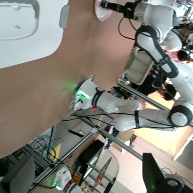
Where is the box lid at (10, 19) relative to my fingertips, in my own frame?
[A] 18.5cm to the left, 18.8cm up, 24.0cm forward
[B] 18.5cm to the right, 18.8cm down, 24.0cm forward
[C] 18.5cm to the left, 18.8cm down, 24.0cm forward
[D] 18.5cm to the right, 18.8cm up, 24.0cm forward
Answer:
[A]
